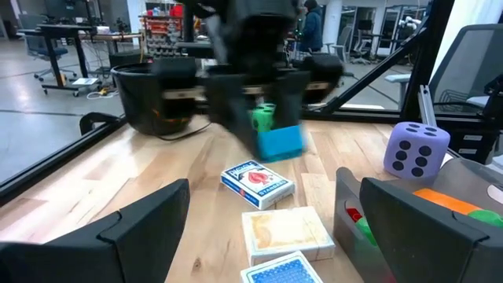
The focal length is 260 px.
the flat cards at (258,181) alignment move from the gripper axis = Left: 3 mm; down: 127 mm.
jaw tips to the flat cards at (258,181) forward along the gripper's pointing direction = 242 mm.
